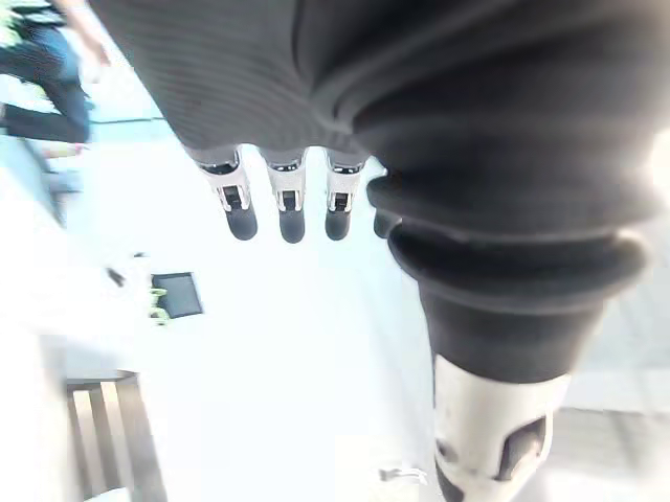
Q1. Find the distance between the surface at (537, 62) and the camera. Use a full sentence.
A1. The z-distance from the camera to the surface at (537, 62) is 1.7 inches.

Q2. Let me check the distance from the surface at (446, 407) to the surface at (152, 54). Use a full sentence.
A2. The surface at (446, 407) and the surface at (152, 54) sit about 4.2 inches from each other.

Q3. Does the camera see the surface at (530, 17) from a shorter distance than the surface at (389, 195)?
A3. yes

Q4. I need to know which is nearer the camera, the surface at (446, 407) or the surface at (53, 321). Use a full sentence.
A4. The nearer to the camera, of the surface at (446, 407) and the surface at (53, 321), is the surface at (446, 407).

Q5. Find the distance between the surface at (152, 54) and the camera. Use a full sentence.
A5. The z-distance from the camera to the surface at (152, 54) is 2.6 inches.

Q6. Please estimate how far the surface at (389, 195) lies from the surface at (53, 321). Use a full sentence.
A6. A straight line from the surface at (389, 195) to the surface at (53, 321) would be 12.9 inches long.

